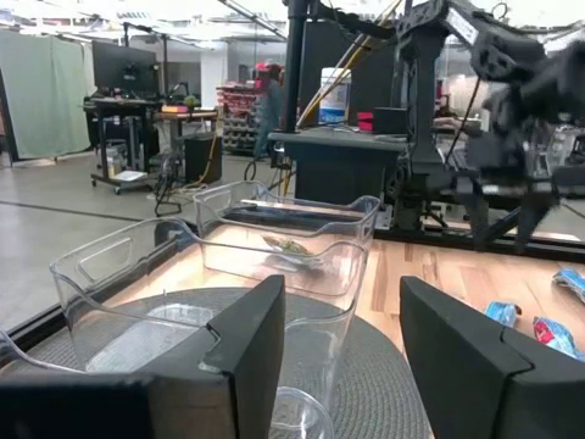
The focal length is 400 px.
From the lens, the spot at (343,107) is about 1.47 metres away.
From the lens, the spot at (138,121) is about 3.79 metres away.
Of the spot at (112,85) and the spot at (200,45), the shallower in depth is the spot at (112,85).
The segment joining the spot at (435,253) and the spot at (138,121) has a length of 3.76 metres.
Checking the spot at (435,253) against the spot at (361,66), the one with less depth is the spot at (435,253).
